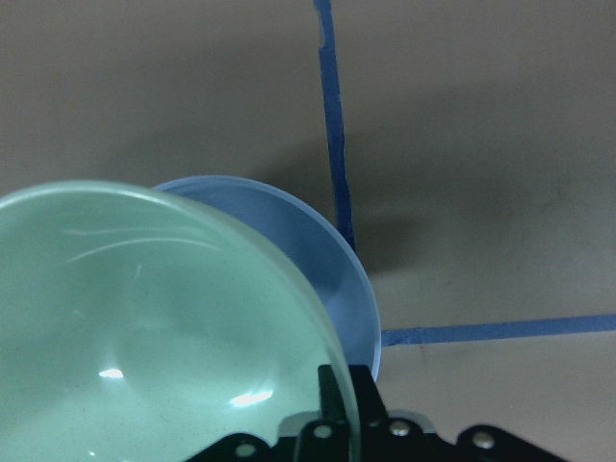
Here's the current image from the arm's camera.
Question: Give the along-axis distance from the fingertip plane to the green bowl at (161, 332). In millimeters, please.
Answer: 14 mm.

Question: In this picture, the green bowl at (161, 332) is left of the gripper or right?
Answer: Left.

